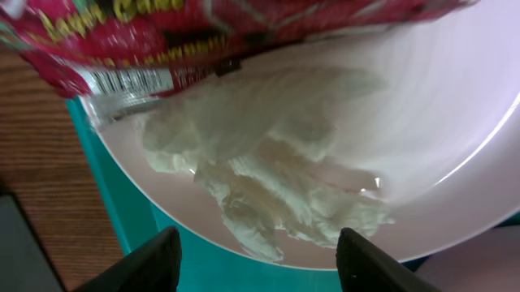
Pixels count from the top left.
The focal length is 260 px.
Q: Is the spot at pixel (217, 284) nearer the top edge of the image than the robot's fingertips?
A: no
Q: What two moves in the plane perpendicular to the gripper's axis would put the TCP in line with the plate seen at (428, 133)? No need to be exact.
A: right 7 centimeters and up 3 centimeters
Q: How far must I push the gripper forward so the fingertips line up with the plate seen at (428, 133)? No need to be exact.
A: 3 centimeters
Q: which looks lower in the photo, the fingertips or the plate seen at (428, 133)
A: the fingertips
